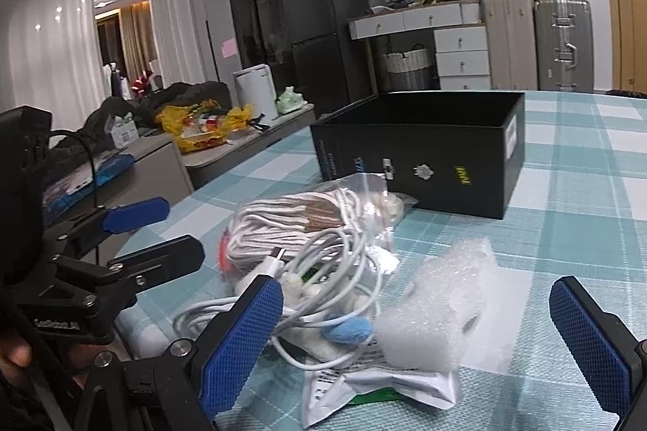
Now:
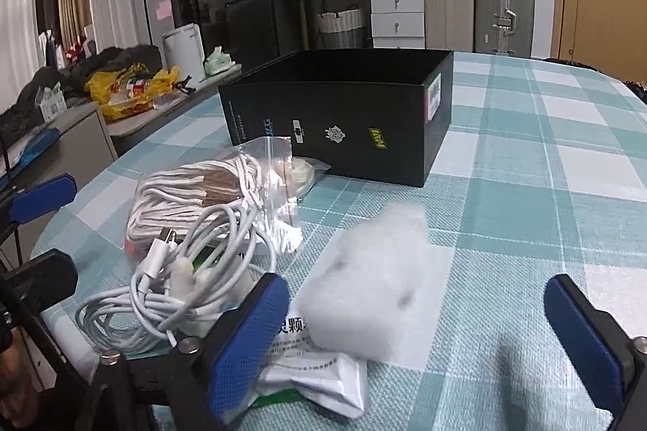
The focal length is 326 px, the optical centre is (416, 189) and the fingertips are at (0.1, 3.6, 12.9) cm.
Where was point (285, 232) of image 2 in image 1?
[381, 257]
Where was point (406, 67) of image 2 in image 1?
[483, 109]
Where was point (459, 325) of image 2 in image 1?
[537, 336]
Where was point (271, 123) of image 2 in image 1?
[362, 161]
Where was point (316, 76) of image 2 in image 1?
[398, 118]
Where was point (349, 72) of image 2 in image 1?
[431, 115]
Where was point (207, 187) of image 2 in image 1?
[308, 215]
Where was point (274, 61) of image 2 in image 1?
[357, 103]
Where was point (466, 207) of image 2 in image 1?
[542, 236]
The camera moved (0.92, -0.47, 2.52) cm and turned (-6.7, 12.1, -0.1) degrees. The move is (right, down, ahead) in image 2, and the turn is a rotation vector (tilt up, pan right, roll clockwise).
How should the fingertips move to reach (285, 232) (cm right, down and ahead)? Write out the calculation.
Match in image 1: (381, 257)
Lens distortion: too large to triangulate
Depth ≈ 16.5 cm
Right of the camera ≈ -7.1 cm
Down from the camera ≈ 2.3 cm
Offset = (right, down, depth) − fingertips = (-7.1, 2.3, 16.5) − (0.1, 3.6, 12.9) = (-7.2, -1.3, 3.6) cm
Between the fingers? no
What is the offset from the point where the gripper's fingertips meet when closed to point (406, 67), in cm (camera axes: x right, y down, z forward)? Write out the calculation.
Match in image 1: (483, 109)
Lens distortion: small
With the camera's turn undone = (483, 109) rotated by (6.7, -12.1, 0.1) degrees = (414, 69)
Shift in x = 414 − 406 = 8 px, too small to triangulate
Depth ≈ 29.1 cm
Right of the camera ≈ -1.0 cm
Down from the camera ≈ -11.4 cm
Offset = (right, down, depth) − fingertips = (-1.0, -11.4, 29.1) − (0.1, 3.6, 12.9) = (-1.1, -15.0, 16.2) cm
Between the fingers? no
